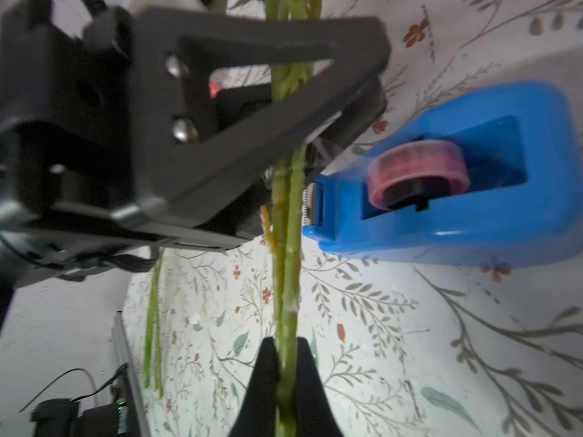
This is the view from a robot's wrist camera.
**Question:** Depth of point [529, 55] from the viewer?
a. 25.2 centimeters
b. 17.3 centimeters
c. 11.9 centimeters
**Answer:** c. 11.9 centimeters

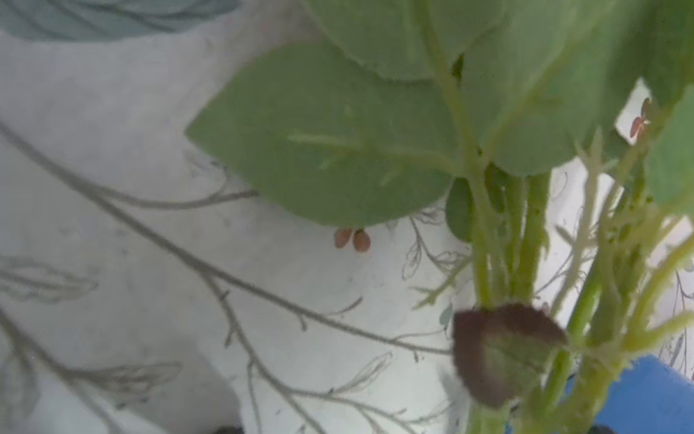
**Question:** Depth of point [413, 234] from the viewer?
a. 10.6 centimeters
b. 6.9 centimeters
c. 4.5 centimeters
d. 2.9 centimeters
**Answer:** a. 10.6 centimeters

